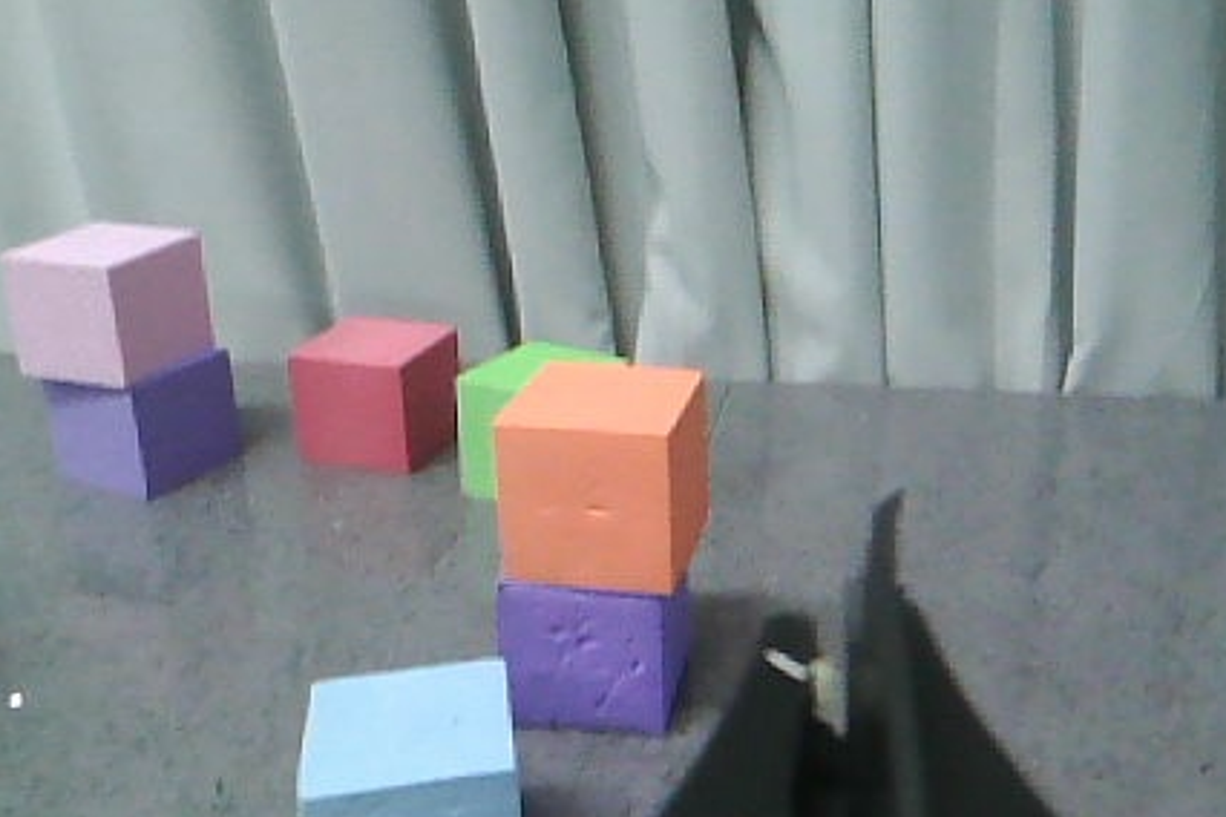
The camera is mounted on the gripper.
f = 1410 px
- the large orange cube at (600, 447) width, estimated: 74 millimeters
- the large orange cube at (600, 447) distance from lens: 474 millimeters
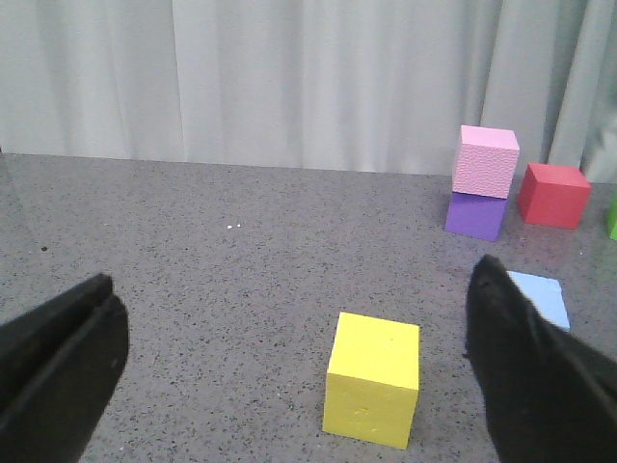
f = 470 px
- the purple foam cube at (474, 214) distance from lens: 562 millimeters
